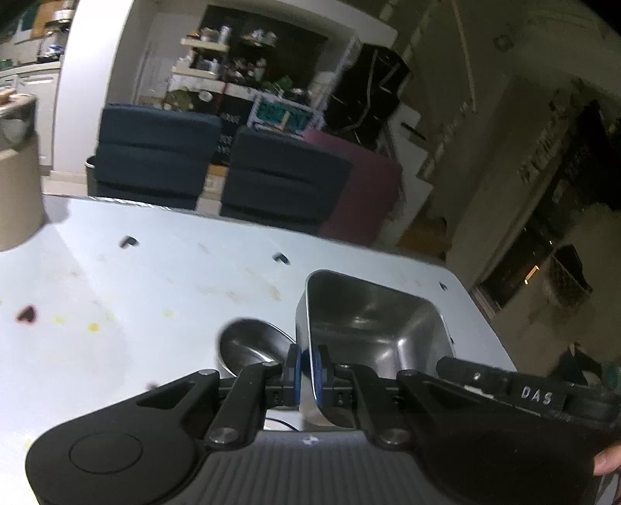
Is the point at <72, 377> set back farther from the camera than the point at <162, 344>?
No
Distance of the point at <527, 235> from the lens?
2.034m from the camera.
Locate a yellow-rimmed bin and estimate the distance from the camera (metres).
I'd need a view that shows the yellow-rimmed bin, and this one doesn't.
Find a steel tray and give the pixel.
<373, 330>
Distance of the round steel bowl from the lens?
Close to 0.328m.
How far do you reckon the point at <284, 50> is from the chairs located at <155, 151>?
Best guess: 1.501m.
